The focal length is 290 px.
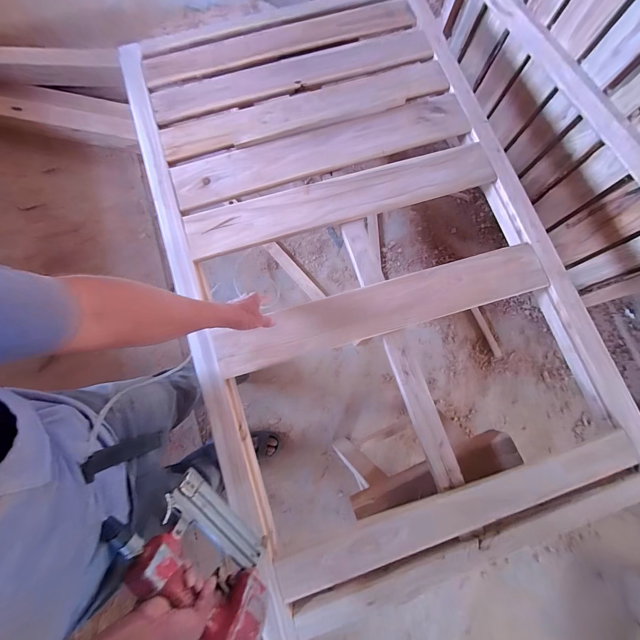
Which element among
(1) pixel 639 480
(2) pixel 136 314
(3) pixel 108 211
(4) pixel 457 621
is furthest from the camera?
(3) pixel 108 211

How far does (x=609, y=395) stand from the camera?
2.341ft

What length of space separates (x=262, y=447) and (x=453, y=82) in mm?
1439

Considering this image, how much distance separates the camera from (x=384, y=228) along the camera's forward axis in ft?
4.610

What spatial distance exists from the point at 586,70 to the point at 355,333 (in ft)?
3.793

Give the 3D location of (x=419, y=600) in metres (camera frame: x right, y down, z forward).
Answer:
(0.387, 1.093, 1.135)

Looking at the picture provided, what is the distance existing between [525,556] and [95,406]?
1.519 metres

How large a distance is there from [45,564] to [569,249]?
1673 mm

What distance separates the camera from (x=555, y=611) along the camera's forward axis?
1028mm

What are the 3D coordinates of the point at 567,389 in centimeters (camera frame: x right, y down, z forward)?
(105.3, 29.6, 124.0)

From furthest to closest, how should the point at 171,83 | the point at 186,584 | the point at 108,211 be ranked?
the point at 108,211
the point at 171,83
the point at 186,584

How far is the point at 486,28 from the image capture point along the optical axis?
1179mm

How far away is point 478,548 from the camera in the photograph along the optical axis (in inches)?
24.90

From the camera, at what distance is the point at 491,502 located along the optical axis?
63.8cm

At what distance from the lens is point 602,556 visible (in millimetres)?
1105

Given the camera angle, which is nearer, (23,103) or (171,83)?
(171,83)

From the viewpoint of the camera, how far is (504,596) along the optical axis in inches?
39.33

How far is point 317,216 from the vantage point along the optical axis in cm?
79.9

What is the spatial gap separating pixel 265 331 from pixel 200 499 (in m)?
0.361

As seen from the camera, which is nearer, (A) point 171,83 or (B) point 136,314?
(B) point 136,314

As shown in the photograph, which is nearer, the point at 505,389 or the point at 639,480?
the point at 639,480

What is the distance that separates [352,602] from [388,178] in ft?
3.374

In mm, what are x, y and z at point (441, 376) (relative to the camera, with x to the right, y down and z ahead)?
(537, 250, 1283)
